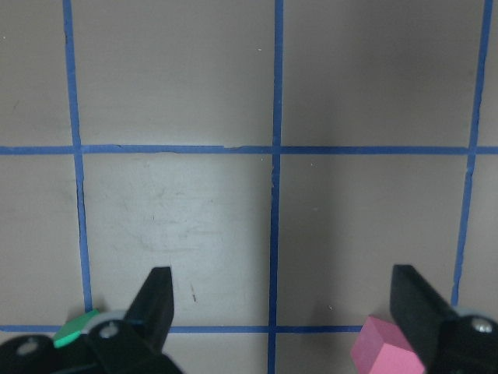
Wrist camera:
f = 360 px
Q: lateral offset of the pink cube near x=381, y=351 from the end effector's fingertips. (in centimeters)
right: 13.1 centimeters

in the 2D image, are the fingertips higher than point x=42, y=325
yes

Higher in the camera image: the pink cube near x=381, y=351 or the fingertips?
the fingertips

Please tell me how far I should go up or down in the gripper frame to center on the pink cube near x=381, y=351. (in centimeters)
down: 20.5 centimeters

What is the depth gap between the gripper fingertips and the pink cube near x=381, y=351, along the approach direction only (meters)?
0.230 meters

